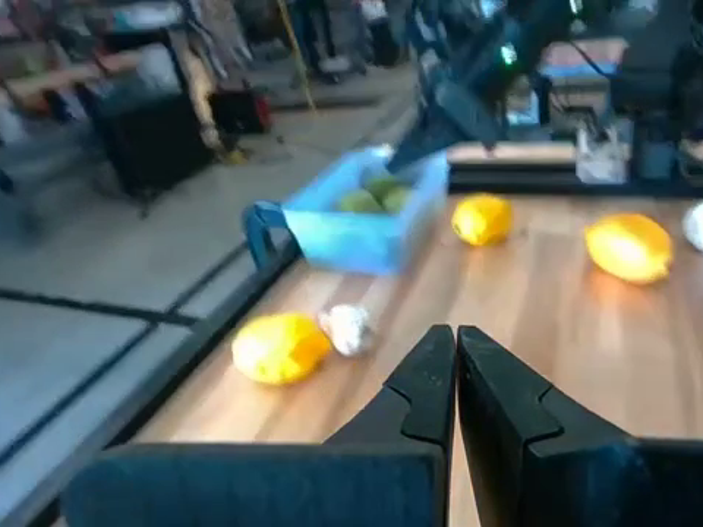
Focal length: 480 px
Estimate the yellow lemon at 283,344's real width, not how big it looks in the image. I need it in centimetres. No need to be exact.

5

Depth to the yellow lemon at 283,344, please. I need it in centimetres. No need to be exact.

34

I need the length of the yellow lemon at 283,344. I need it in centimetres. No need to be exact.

7

